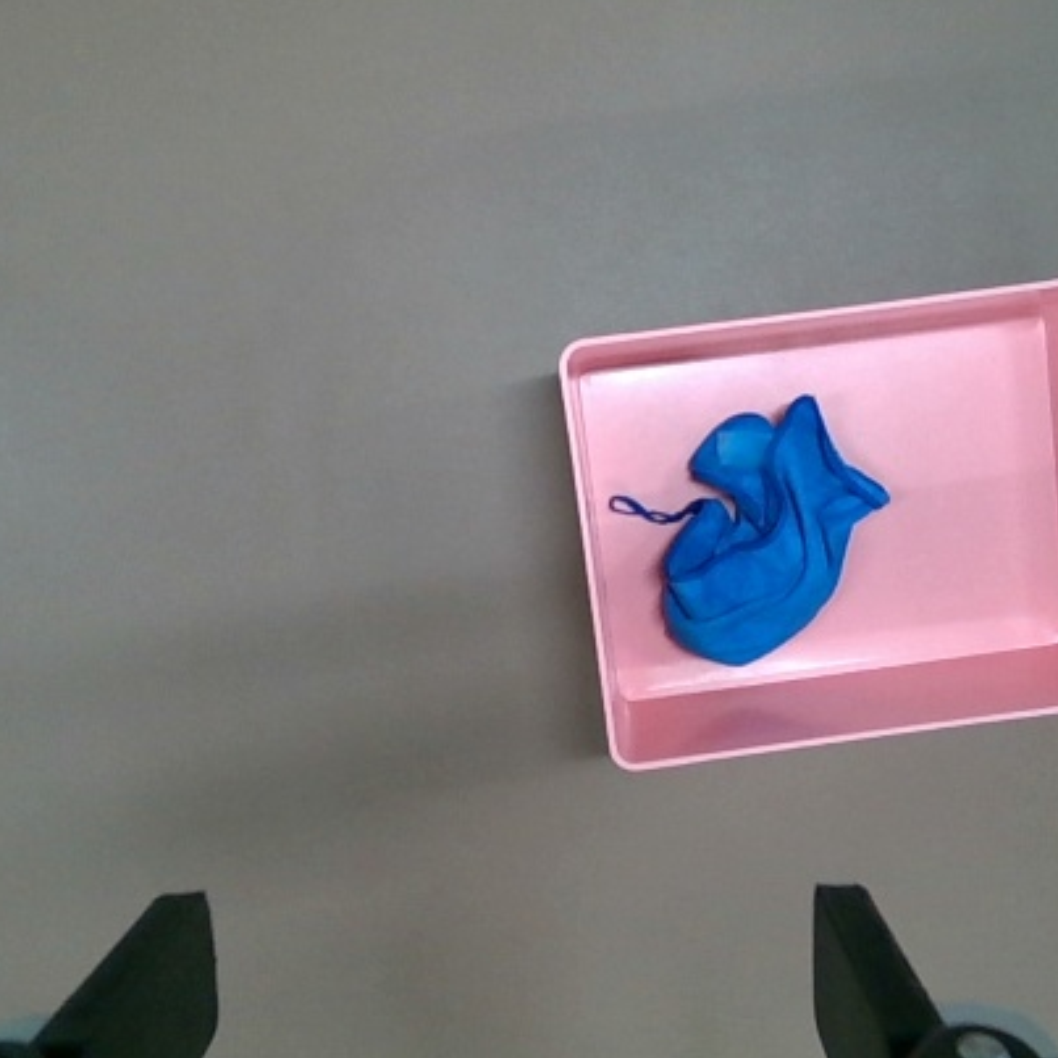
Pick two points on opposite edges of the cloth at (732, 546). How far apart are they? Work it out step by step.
Physical size ~ 14.5 cm
Endpoints: (663, 595), (853, 464)
Apparent size = sqrt((853 - 663)**2 + (595 - 464)**2) = 231 px
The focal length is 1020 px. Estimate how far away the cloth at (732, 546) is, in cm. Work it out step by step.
Depth = focal length * physical size / apparent size = 1020 * 14.5 / 231 = 64.0 cm
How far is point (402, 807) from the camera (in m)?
0.69
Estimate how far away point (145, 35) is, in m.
0.61
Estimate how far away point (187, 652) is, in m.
0.67
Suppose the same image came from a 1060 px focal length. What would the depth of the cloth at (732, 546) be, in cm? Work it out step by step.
Depth = focal length * physical size / apparent size = 1060 * 14.5 / 231 = 66.5 cm
